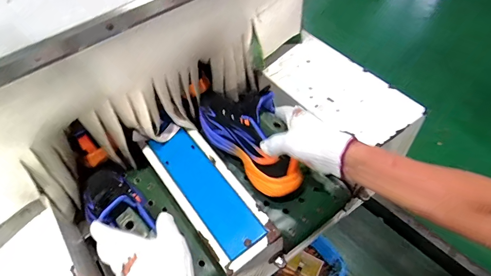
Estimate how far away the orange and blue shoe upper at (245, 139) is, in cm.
58.0
